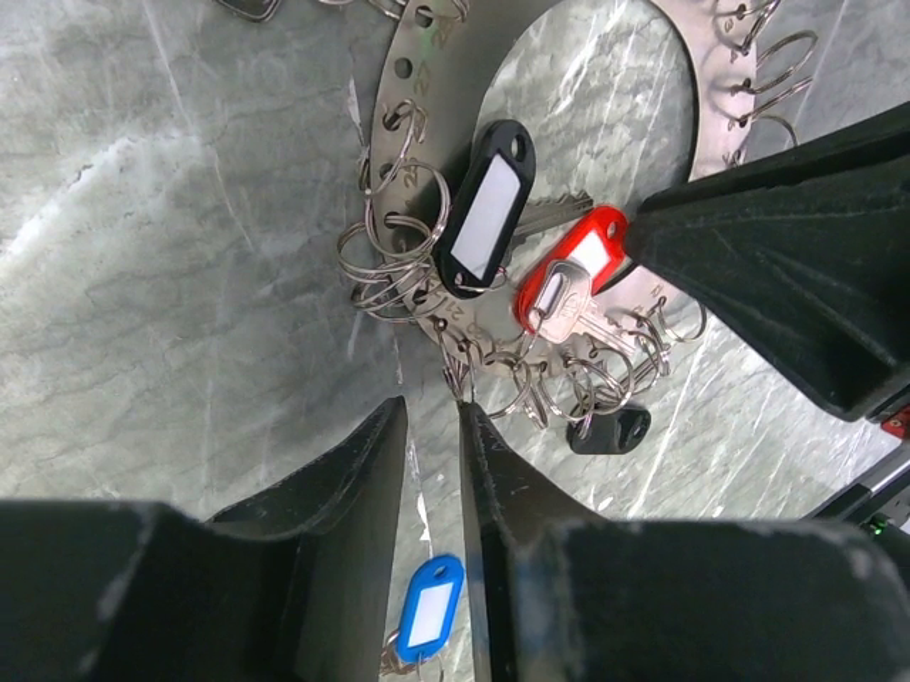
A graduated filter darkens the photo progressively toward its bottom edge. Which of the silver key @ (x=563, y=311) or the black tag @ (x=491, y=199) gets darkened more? The silver key.
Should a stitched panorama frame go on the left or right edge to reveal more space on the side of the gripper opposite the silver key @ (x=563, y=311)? Left.
